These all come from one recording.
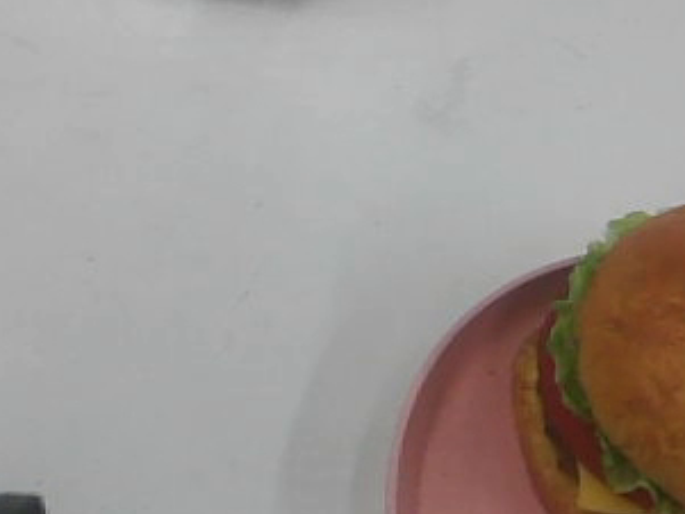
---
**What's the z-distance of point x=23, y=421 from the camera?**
Approximately 384mm.

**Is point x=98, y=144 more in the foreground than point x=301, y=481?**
No.

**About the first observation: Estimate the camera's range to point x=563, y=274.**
It's about 389mm away.

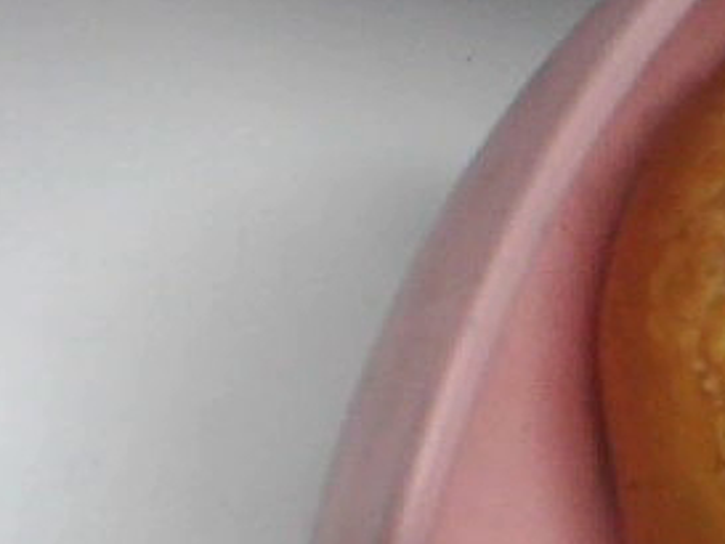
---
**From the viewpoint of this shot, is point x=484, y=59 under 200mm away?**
No.

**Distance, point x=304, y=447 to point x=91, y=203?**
The distance is about 61mm.

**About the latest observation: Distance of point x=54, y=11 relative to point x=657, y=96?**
Close to 127mm.

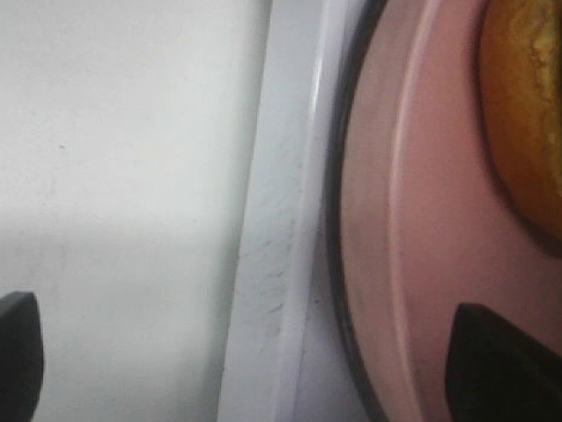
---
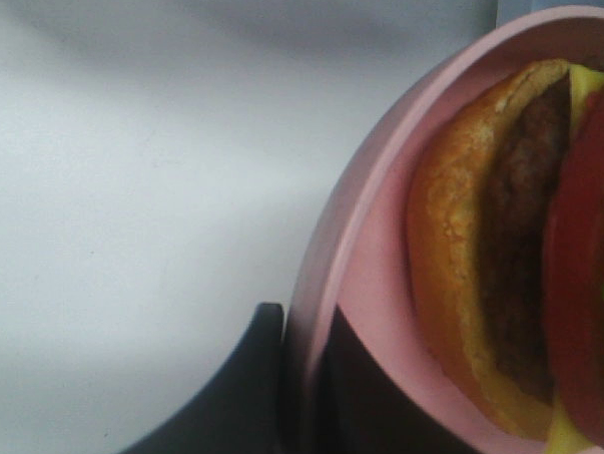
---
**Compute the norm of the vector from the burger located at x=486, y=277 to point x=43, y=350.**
Estimated: 180mm.

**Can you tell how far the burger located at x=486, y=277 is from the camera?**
It's about 125mm away.

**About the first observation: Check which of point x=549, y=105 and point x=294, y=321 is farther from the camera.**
Point x=549, y=105 sits farther back.

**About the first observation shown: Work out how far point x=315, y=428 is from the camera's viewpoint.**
I'd estimate 385mm.

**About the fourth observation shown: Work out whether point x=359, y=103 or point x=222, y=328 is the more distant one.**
Probably point x=359, y=103.

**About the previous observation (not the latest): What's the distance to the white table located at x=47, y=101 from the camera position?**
165mm, roughly.

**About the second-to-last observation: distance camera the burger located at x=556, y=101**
The burger located at x=556, y=101 sits about 153mm away.

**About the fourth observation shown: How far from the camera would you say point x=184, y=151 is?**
Looks like 250mm.

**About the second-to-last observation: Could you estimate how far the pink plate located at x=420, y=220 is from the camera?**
About 170mm from the camera.

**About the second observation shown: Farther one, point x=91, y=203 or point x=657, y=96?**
Point x=91, y=203.

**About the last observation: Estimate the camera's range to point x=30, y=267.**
Looks like 211mm.

